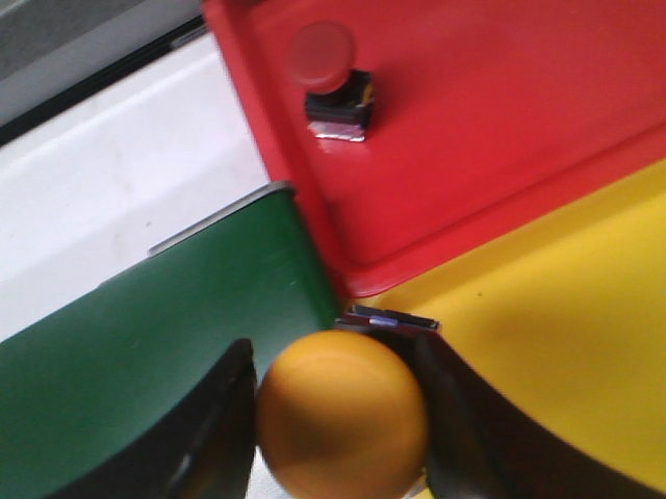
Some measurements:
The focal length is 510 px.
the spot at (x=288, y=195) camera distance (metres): 0.26
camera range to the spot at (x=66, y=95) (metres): 0.39
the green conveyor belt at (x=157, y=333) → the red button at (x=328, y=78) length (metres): 0.15
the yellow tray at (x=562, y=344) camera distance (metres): 0.28
